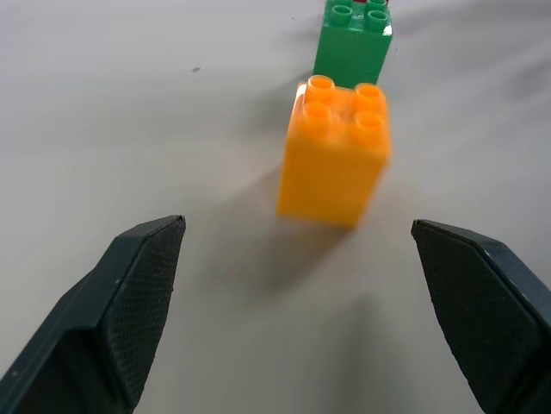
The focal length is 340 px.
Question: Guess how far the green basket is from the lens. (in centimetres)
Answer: no green basket in view

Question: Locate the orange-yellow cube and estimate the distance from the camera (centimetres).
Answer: (336, 160), 10.4 centimetres

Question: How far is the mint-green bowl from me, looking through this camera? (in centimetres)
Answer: not in the image

